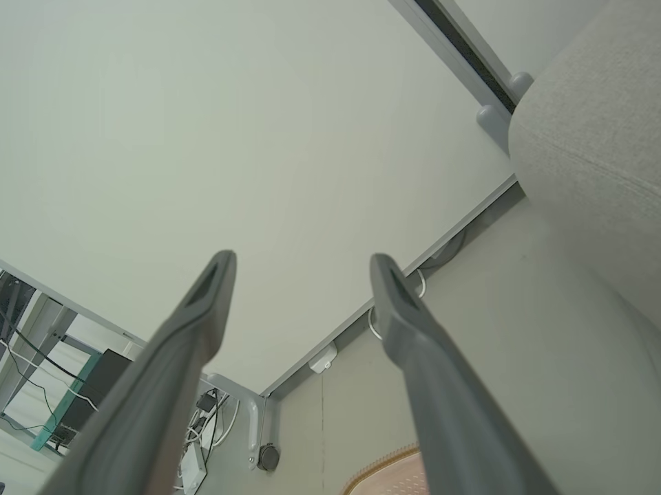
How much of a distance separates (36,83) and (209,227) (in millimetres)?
421

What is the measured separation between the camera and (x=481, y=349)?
0.66m

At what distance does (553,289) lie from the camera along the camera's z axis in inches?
24.34

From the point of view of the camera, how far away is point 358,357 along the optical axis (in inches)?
35.94

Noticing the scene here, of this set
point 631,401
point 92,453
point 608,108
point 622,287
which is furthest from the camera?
point 631,401

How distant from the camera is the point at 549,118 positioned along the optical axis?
1.143ft

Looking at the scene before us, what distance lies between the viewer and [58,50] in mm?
551

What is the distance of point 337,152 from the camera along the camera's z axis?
0.69 meters

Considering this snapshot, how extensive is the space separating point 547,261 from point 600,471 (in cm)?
35.4

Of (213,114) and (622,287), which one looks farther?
(213,114)

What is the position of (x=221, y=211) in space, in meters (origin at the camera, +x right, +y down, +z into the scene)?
(-0.240, -0.080, 0.729)

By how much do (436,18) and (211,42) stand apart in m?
0.40

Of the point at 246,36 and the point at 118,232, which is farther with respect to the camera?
the point at 118,232

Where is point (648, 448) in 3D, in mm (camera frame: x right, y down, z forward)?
(380, 240, 402)

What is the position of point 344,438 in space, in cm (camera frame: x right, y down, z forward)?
(3.3, 44.3, 77.9)

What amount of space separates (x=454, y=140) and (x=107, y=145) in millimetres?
703

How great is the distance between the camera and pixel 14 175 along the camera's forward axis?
0.65 metres

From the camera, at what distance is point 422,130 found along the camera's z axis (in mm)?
685

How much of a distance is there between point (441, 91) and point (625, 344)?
511 millimetres

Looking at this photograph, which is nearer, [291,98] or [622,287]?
[622,287]

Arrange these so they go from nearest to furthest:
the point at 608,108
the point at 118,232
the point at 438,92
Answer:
the point at 608,108, the point at 438,92, the point at 118,232

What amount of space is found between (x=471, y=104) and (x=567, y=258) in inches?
13.39

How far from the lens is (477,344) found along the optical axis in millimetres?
670
